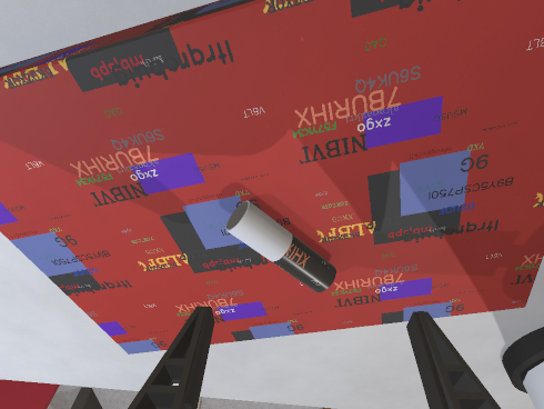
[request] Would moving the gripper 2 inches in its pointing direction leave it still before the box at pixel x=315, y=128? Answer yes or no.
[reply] no
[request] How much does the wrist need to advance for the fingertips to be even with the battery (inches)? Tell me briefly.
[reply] About 1 inch along the axis.
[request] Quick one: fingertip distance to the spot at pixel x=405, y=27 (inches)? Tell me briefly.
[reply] 4 inches away.
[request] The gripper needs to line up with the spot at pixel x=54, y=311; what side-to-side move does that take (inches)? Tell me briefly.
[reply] Approximately 7 inches left.
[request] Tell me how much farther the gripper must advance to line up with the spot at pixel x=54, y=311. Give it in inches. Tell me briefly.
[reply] Approximately 3 inches.
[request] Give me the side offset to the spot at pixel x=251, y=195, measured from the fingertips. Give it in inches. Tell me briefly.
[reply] About 1 inch left.
